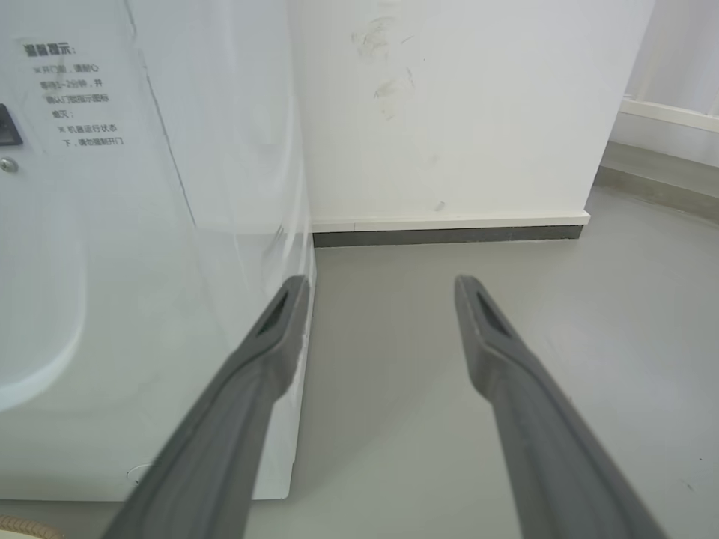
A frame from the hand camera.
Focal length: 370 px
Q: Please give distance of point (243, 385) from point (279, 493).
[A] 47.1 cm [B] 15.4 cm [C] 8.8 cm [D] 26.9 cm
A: [A]
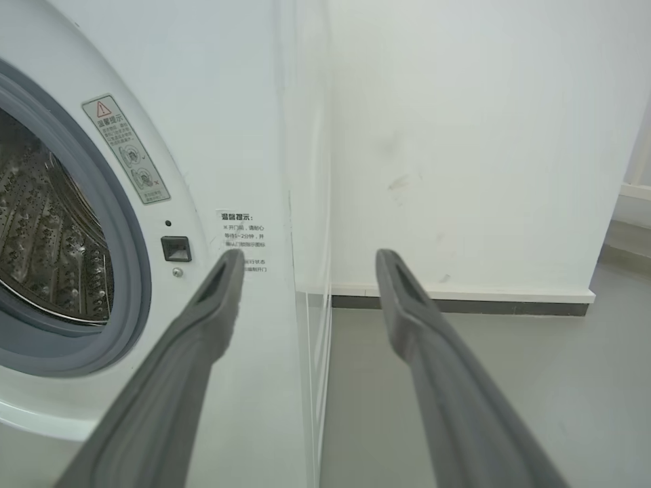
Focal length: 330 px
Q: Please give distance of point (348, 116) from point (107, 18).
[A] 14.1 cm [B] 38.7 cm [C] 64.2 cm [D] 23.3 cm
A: [C]
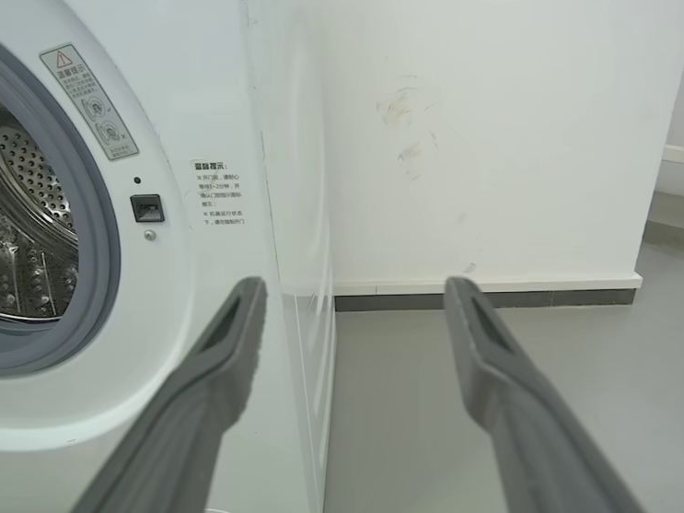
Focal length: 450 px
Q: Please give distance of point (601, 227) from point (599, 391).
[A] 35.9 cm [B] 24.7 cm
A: [A]
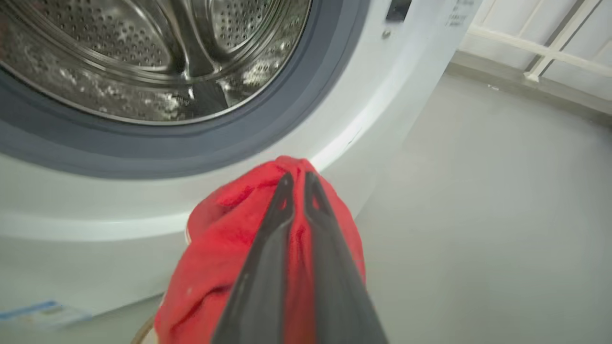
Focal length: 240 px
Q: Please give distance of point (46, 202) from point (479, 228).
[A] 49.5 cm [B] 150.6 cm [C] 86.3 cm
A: [C]
